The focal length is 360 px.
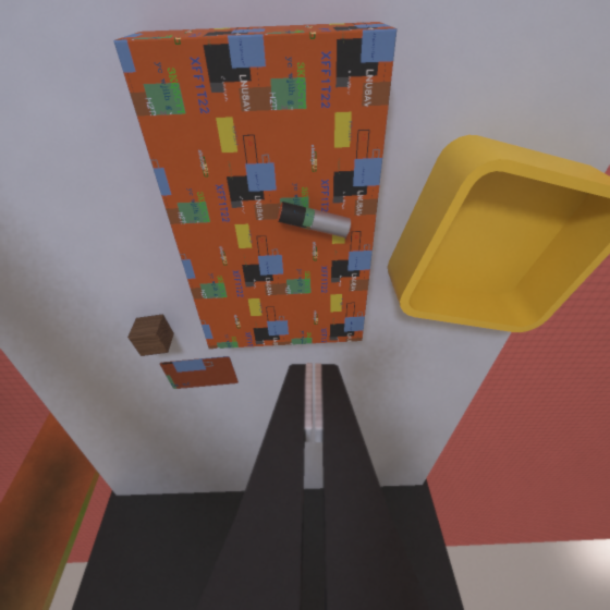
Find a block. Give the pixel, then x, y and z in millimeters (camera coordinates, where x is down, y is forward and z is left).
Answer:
[151,334], at (30, 362, 153)

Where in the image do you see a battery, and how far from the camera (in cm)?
[314,219], 24.9 cm

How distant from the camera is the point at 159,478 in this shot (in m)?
0.64

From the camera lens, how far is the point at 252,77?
20.3cm

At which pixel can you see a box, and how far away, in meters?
(259, 155), 0.232 meters

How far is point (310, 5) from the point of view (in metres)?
0.22

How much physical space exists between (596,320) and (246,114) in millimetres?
2045

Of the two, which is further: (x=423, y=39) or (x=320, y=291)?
(x=320, y=291)

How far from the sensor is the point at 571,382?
2024 millimetres

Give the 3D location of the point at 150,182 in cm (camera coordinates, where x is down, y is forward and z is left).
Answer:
(-9.8, 29.0, 12.4)

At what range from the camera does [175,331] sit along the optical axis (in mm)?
403

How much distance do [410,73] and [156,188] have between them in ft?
0.68

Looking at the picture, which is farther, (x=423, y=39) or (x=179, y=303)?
(x=179, y=303)

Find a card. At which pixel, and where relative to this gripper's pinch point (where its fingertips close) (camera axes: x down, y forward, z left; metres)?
(199, 373), offset (0.061, 0.318, 0.134)

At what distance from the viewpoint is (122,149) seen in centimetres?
27.3

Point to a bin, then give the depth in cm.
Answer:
(500, 235), 33.5 cm

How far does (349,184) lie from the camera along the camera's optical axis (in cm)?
24.7

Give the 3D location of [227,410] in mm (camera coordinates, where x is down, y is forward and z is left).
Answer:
(148, 510, 110)

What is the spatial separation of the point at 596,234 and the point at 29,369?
60.2cm

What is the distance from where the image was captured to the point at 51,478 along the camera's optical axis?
1161 millimetres

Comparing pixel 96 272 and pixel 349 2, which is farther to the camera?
pixel 96 272

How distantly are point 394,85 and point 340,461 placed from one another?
0.25 metres
